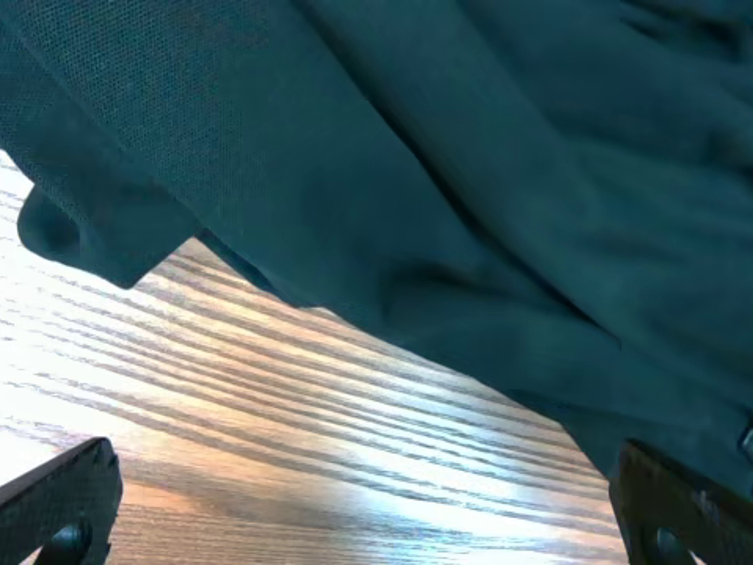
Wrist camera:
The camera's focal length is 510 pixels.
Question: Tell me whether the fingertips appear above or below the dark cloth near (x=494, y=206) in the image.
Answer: below

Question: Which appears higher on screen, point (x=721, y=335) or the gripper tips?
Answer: point (x=721, y=335)

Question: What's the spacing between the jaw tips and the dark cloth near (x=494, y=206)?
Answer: 15.7 centimeters

